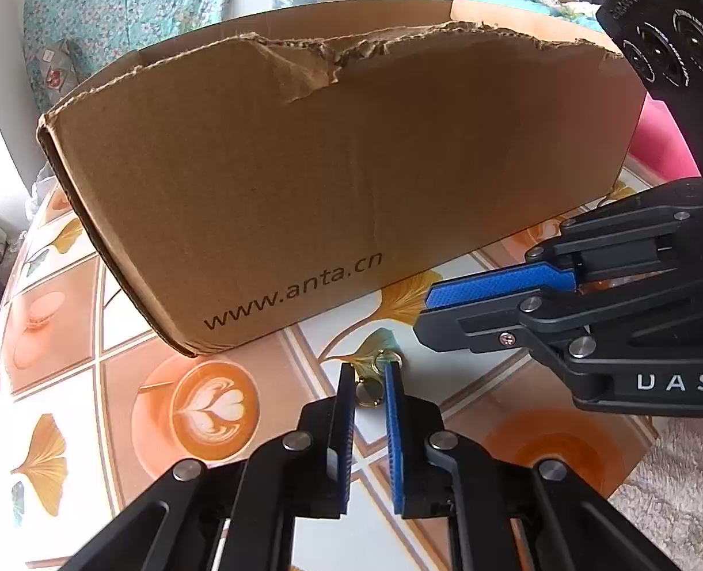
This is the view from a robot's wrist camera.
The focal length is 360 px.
Operator: Checking: how far is the point at (323, 216) from the point at (489, 322)? Answer in m.
Robot: 0.067 m
Operator: distance camera the point at (323, 216)
Answer in m.
Robot: 0.121 m
Operator: What's nearer the camera in this picture, the point at (115, 373) or the point at (254, 168)?
Robot: the point at (254, 168)
Operator: is the point at (418, 332) nearer to camera compared to the point at (181, 134)
Robot: no
Operator: Please verify whether the lens is less than 0.05 m from the point at (489, 322).
Robot: no
Operator: How far back from the lens is the point at (588, 54)? Answer in m.
Robot: 0.108 m
